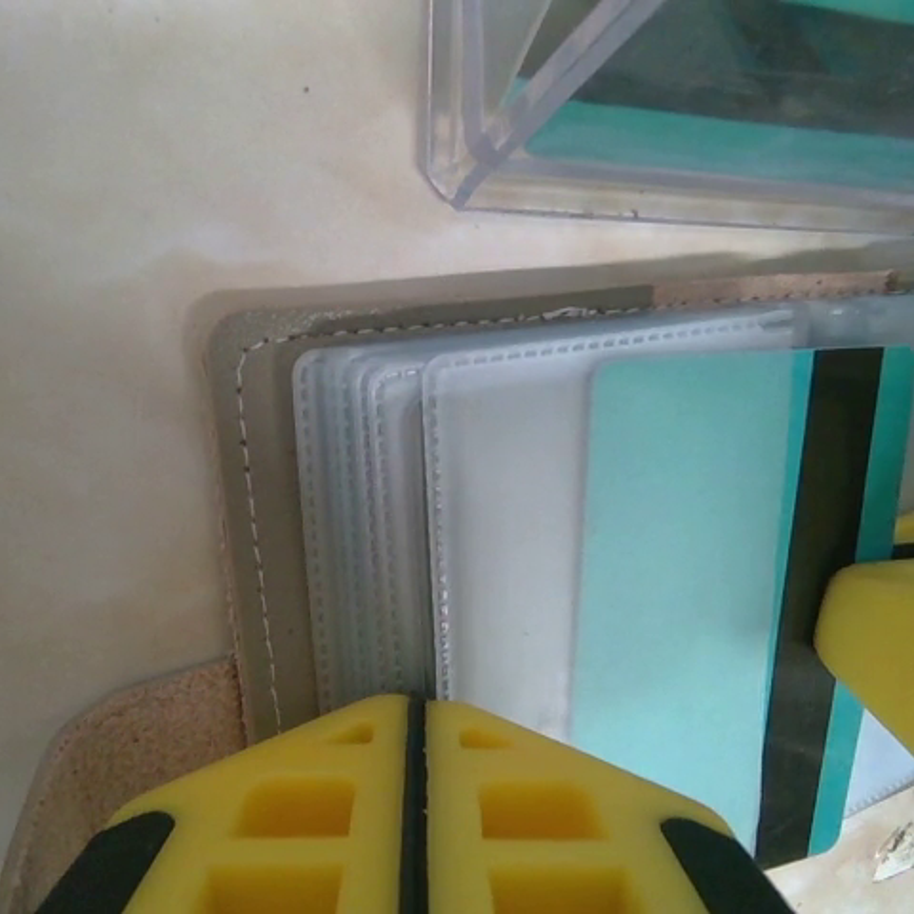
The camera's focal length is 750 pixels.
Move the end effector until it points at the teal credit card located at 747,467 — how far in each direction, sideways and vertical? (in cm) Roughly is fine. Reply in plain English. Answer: For the TCP to aim directly at the teal credit card located at 747,467, the required in-plane correction is 4cm right and 3cm up.
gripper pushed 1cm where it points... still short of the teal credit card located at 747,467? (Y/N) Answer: Y
